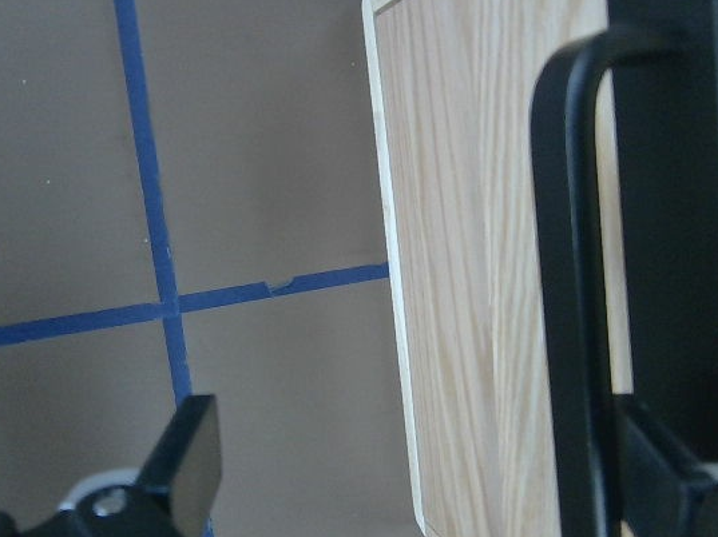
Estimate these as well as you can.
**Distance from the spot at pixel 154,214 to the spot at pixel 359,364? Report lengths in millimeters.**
147 millimeters

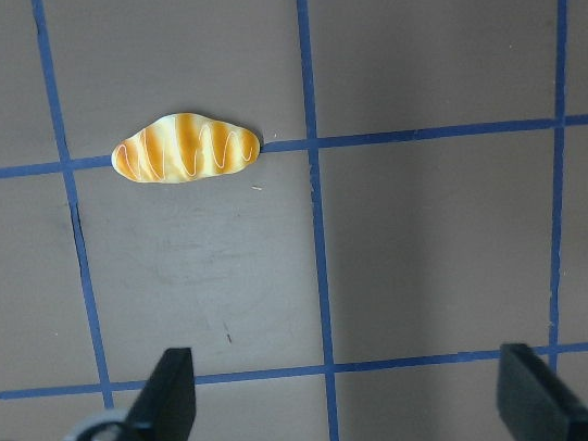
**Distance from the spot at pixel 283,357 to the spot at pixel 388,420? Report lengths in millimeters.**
136 millimeters

